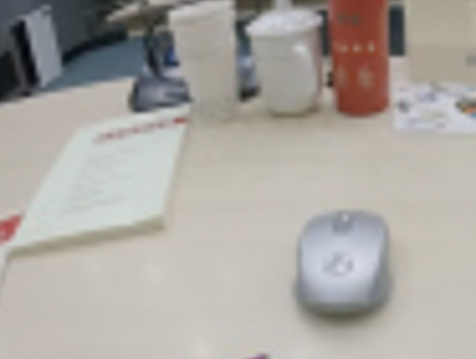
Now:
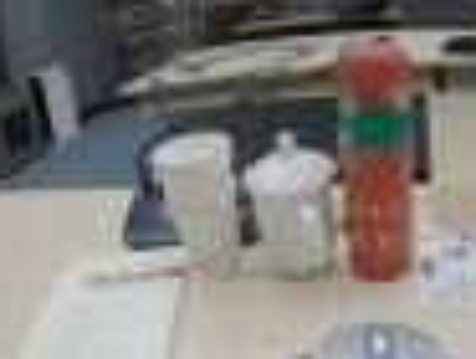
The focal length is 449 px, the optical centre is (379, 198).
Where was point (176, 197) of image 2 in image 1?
[186, 45]
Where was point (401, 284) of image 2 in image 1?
[379, 118]
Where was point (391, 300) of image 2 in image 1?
[371, 126]
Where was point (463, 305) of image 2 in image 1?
[433, 129]
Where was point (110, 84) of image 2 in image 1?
[91, 24]
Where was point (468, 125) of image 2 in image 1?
[437, 1]
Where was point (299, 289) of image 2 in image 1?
[291, 124]
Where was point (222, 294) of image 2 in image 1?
[222, 133]
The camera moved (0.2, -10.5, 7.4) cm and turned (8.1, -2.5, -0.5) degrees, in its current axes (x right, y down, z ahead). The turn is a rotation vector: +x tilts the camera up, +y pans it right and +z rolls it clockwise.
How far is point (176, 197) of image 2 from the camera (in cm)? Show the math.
Match in image 1: (186, 45)
Lens distortion: too large to triangulate
Depth ≈ 40.8 cm
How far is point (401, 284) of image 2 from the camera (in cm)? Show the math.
Match in image 1: (379, 118)
Lens distortion: small
Without the rotation = (379, 118) rotated by (-8.1, 2.5, 0.5) degrees = (399, 182)
Disparity in y = 182 − 284 = -102 px
Pixels from centre = 182 − 198 = -16 px
Depth = (focal length × move down − pixels from centre × move ahead) / disparity = (449 × (-10.5) − (-16) × 7.4) / (-102) = (-4714.5 − (-118.4)) / (-102) = -4596.1 / (-102) = 45.1 cm
